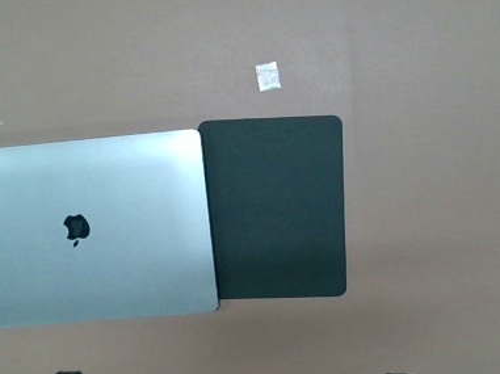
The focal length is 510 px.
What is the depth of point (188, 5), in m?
0.566
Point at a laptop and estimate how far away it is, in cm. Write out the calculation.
Location: (83, 230)
Edge pixels: (72, 142), (89, 319)
Span in the image = √((89 − 72)² + (319 − 142)²) = 178 px
Actual span ≈ 20.8 cm
Distance from the camera = focal length × actual span ÷ span in the image = 510 × 20.8 ÷ 178 = 59.6 cm
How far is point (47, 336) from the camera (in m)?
0.612
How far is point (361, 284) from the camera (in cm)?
58.9
